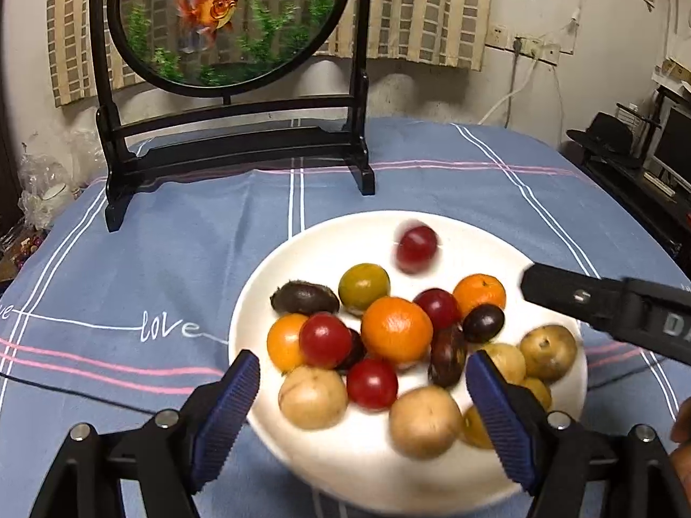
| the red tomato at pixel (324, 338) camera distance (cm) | 17.7 |
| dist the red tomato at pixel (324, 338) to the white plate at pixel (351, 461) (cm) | 7.6 |
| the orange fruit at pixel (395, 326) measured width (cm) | 4.3 |
